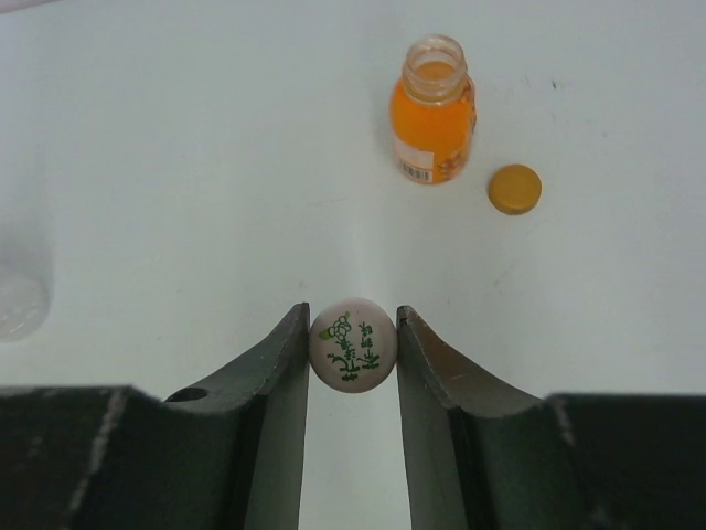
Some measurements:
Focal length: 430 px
<question>How far is the white cap near (352, 348) to the orange cap near (515, 187)? Reply in plain English.</question>
<answer>A string stretched from the white cap near (352, 348) to the orange cap near (515, 187) would measure 25.2 cm.</answer>
<question>What's farther from the viewpoint: the squat orange bottle near (435, 109) or the surface at (356, 277)? Reply in plain English.</question>
<answer>Of the squat orange bottle near (435, 109) and the surface at (356, 277), the more remote from the camera is the surface at (356, 277).</answer>
<question>Between the white cap near (352, 348) and the surface at (300, 105), what's closest to the camera? Reply in plain English.</question>
<answer>Of the surface at (300, 105) and the white cap near (352, 348), the one nearer the lens is the white cap near (352, 348).</answer>
<question>How far does the camera sit from the orange cap near (515, 187)? Reply in plain English.</question>
<answer>The estimated depth of the orange cap near (515, 187) from the camera is 33.6 cm.</answer>
<question>Find the depth of the surface at (492, 178). Reply in plain English.</question>
<answer>The camera sees the surface at (492, 178) at a depth of 34.5 cm.</answer>
<question>Can you tell how far the surface at (335, 243) is from the camera? Reply in plain English.</question>
<answer>Relative to the camera, the surface at (335, 243) sits at a depth of 35.6 cm.</answer>
<question>What distance is there between the squat orange bottle near (435, 109) and the surface at (154, 214)? Reply in plain English.</question>
<answer>The direct distance between the squat orange bottle near (435, 109) and the surface at (154, 214) works out to 26.4 cm.</answer>
